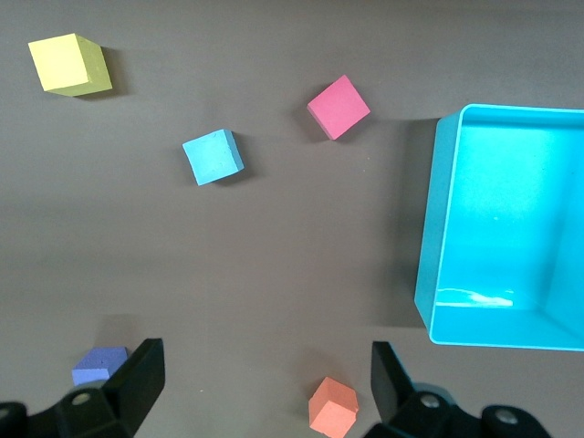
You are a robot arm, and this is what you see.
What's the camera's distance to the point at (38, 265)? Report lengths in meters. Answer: approx. 0.577m
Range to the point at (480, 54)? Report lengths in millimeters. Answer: approx. 498mm
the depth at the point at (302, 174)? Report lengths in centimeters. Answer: approx. 53.9cm
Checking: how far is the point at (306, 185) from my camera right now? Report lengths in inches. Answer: approx. 21.4in
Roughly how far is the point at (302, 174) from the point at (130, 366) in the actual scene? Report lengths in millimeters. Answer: approx. 438mm
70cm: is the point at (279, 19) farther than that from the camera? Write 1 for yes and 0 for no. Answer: 0
